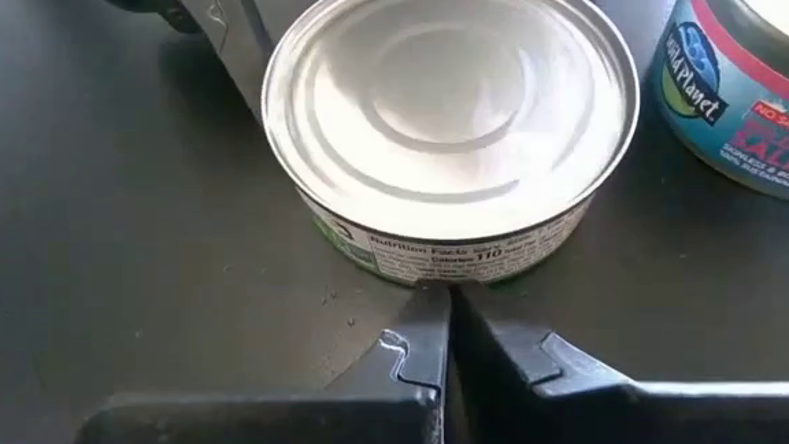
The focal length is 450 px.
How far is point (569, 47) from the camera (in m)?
0.095
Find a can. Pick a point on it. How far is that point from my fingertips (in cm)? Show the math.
Where the fingertips would meet: at (462, 301), depth ≈ 10.9 cm
Can: at (452, 85), depth ≈ 9.4 cm
Forward = object depth - fingertip depth = 9.4 - 10.9 = -1.5 cm
Right of the fingertips ≈ -0.4 cm
Down from the fingertips ≈ -4.8 cm
Straight-line distance = √(forward² + right² + down²) = √((-1.5)² + (-0.4)² + (-4.8)²) = 5.0 cm
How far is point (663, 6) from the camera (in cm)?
15.5
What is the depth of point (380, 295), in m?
0.103
